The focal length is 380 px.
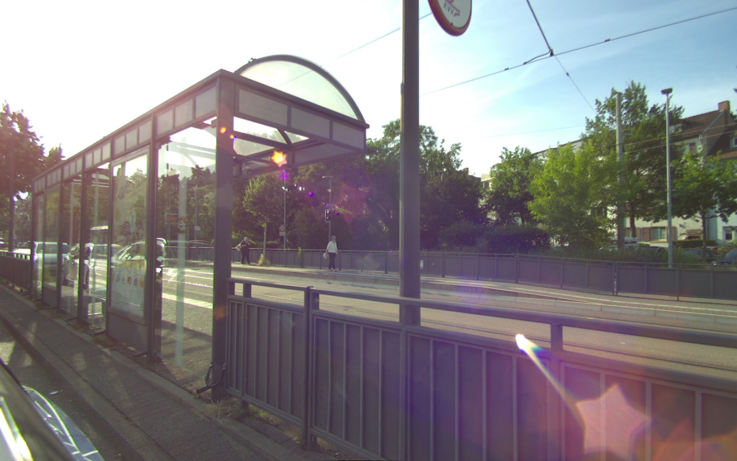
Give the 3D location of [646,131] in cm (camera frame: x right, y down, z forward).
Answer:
(2553, -852, 3439)

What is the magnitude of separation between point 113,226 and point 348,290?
8906mm

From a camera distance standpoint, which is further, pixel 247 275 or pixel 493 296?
pixel 247 275

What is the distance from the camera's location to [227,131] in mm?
3069

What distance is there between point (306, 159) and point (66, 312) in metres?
5.32

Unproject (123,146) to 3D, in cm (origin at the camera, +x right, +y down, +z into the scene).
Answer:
(-294, -98, 471)

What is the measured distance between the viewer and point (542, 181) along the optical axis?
24739 mm

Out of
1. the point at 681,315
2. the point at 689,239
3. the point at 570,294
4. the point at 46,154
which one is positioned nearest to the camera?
the point at 681,315

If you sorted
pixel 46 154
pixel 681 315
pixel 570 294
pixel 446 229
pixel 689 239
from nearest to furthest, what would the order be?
pixel 681 315, pixel 570 294, pixel 46 154, pixel 446 229, pixel 689 239

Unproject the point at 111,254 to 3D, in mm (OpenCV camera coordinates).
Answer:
(-3069, 294, 4678)

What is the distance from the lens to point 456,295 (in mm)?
11413

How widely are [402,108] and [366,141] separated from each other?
2.50m

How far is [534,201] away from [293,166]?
80.7ft

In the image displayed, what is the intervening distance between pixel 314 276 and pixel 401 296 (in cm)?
506

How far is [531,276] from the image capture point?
12.8 m

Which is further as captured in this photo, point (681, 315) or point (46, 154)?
point (46, 154)

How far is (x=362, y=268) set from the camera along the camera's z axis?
17775 mm

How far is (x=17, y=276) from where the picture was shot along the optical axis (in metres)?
9.60

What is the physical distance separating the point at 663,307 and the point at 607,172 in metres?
15.9

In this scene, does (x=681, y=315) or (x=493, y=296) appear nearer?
(x=681, y=315)

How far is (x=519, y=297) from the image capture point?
10.3 m

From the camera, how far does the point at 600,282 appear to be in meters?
11.5

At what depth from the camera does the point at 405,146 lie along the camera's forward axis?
1894mm
